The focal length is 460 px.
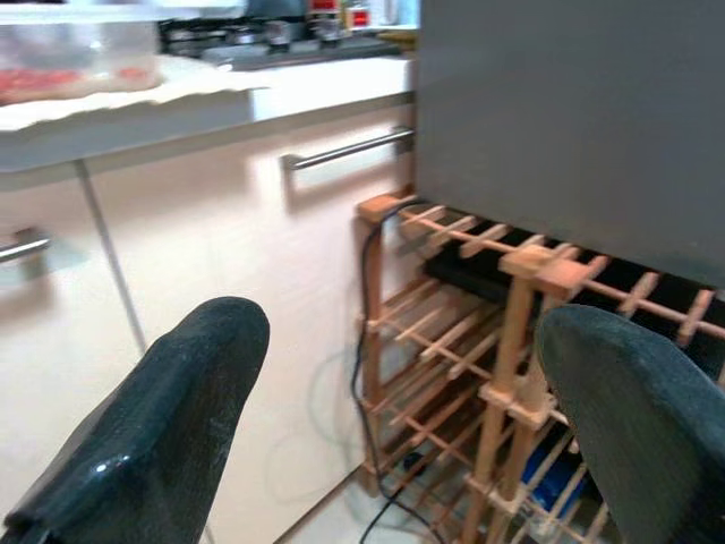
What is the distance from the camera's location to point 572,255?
1.594ft

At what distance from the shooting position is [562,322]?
9.5 centimetres

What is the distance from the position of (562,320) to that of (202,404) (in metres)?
0.071

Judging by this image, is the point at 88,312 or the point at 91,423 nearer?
the point at 91,423

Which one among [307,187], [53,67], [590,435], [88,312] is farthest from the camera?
[307,187]

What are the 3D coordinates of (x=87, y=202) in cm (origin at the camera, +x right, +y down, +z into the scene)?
(-22.9, -6.2, 37.2)

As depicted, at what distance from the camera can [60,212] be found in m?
0.360

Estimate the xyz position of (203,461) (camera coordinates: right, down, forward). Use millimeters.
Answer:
(-26, 28, 71)

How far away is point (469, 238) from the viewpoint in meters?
0.528

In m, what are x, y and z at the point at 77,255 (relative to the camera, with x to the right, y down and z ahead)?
(-0.243, -0.019, 0.381)

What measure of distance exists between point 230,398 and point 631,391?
0.218ft

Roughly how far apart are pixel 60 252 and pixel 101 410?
14.87 inches

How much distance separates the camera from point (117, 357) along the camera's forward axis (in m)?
0.441

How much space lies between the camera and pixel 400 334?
667 mm

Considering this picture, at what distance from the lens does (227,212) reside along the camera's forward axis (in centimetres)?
47.1

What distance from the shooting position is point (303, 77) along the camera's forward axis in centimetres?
47.4

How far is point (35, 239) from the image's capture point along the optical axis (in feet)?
1.111

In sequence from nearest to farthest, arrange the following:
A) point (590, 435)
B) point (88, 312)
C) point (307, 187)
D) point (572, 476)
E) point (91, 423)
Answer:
1. point (91, 423)
2. point (590, 435)
3. point (88, 312)
4. point (307, 187)
5. point (572, 476)

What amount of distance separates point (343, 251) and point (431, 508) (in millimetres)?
544

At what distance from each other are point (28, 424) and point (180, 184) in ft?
0.823

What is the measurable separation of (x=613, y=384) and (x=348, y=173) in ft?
1.716

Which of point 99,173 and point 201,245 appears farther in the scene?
point 201,245

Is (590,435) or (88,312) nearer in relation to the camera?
(590,435)
